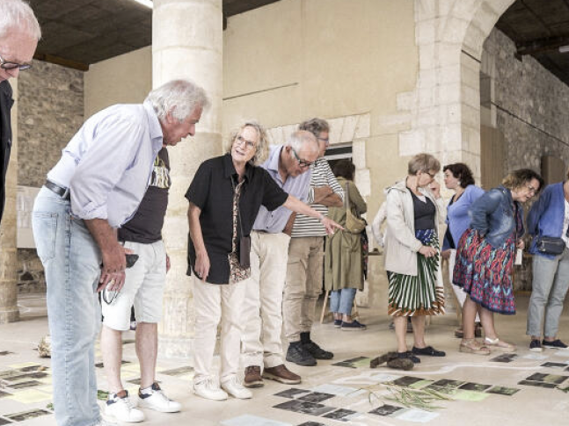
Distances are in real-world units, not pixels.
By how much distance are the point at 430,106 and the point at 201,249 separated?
4667mm

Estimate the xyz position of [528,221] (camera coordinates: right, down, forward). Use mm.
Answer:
(1940, 70, 4826)

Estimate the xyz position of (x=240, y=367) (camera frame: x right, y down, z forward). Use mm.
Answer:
(-280, 984, 3833)

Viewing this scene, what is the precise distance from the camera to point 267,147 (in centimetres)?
316

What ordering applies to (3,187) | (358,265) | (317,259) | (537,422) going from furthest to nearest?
(358,265) > (317,259) > (537,422) > (3,187)

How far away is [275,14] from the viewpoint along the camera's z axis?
28.3 feet

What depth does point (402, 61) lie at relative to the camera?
23.8 ft

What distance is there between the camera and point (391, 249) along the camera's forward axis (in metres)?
4.07

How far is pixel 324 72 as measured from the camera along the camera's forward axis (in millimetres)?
8022

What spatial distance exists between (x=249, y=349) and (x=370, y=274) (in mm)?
4257

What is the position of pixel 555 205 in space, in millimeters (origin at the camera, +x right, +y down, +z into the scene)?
(2064, -54, 4621)

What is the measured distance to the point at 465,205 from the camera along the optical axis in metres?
4.93

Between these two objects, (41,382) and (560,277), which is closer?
(41,382)

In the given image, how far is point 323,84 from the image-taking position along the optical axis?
8.04 m

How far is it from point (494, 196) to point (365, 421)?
221 cm

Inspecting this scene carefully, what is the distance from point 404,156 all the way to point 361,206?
79.9 inches

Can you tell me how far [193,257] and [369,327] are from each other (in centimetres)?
313

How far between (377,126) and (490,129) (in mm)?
2294

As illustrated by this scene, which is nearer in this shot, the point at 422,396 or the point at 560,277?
the point at 422,396

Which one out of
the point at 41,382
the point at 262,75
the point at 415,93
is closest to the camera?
the point at 41,382

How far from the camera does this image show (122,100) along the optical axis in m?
11.0

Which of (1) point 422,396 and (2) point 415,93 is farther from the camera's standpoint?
(2) point 415,93

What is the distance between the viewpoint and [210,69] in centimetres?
431
